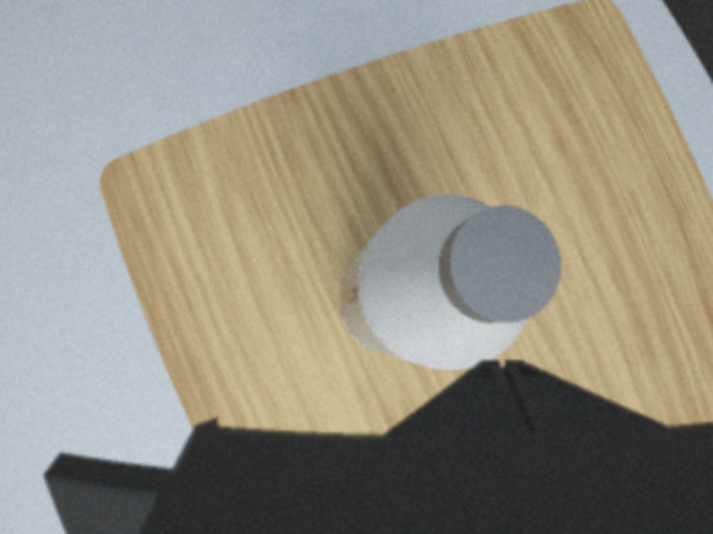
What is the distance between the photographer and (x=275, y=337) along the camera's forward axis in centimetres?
31.6

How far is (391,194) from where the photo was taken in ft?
1.083

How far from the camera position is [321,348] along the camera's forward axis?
31.8cm

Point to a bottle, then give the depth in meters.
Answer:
[474, 277], 0.145 meters

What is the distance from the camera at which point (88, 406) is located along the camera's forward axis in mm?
302

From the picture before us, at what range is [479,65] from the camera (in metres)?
0.344

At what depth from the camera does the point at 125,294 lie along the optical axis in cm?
31.0

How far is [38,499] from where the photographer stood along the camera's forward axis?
292 mm
